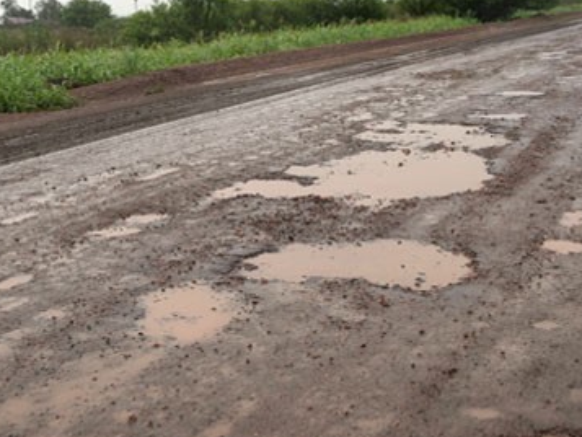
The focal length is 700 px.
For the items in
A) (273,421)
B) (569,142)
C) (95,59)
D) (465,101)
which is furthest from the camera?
(95,59)

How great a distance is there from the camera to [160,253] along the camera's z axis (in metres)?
4.39

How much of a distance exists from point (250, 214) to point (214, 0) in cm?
3527

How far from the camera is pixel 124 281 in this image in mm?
3934

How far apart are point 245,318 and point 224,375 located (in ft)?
1.91

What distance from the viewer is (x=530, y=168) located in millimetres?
6446

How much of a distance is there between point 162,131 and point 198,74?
313 inches

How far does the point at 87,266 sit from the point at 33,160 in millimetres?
3574

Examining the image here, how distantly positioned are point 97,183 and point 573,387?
14.5ft

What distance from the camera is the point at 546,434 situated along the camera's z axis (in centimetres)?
261

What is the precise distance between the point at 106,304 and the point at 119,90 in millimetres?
11315

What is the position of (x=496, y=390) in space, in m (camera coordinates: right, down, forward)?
(0.79, 0.67, 2.88)

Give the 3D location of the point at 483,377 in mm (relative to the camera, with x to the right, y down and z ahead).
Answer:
(769, 643, 2975)

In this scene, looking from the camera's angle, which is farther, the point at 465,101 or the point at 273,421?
the point at 465,101

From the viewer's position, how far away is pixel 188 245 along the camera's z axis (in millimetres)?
4535

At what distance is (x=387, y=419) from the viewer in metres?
2.65

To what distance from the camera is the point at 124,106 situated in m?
11.8

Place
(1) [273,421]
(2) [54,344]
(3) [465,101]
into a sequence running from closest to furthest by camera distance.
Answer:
(1) [273,421], (2) [54,344], (3) [465,101]

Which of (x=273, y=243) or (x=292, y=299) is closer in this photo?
(x=292, y=299)

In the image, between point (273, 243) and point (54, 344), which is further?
point (273, 243)

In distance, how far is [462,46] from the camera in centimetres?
2266

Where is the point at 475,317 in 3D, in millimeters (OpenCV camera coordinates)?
(880, 477, 3547)

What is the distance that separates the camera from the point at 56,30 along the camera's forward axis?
122ft
